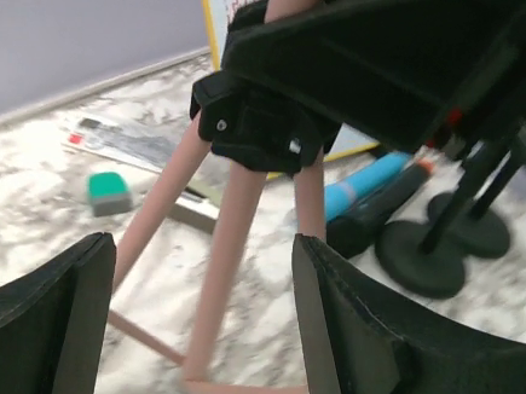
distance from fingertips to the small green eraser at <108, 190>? 40.3 cm.
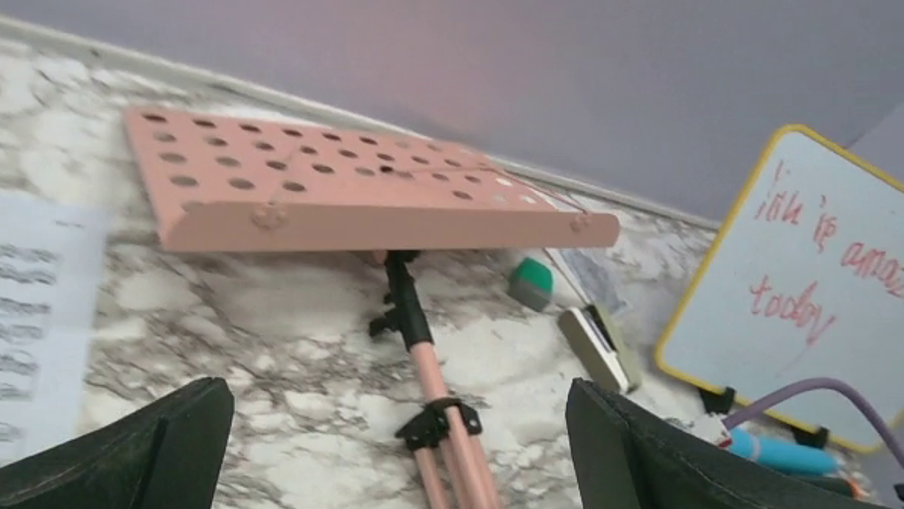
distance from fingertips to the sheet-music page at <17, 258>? 39.5 cm.
